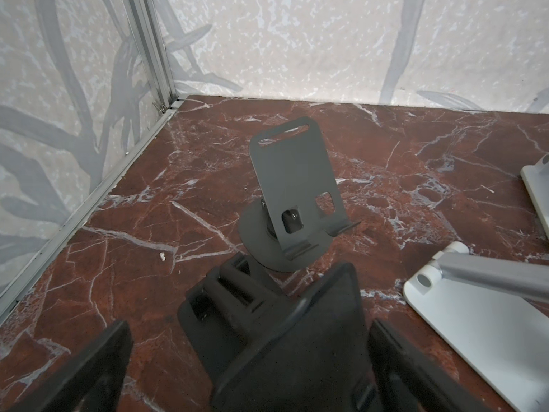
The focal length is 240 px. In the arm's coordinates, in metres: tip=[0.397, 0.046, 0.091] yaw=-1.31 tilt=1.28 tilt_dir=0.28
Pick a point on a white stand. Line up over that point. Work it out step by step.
White stand: at (522, 352)
Where the gripper would land: (256, 385)
Offset right in the picture: about 0.161 m
Offset up in the picture: about 0.010 m
Picture right, in the arm's axes = (cos(yaw), sin(yaw)) = (cos(-1.31), sin(-1.31)) = (0.258, -0.966)
Picture up, in the arm's axes = (-sin(yaw), cos(yaw)) = (0.966, 0.258)
Move = offset right * picture right + offset up * picture up = 0.161 * (0.258, -0.966) + 0.010 * (0.966, 0.258) = (0.051, -0.153) m
Target = tip + move = (0.397, 0.046) + (0.051, -0.153) = (0.448, -0.107) m
Distance to move = sqrt(0.051^2 + (-0.153)^2) = 0.161 m
Lined up to begin with (within 0.02 m)? 0.161 >= 0.02, so no
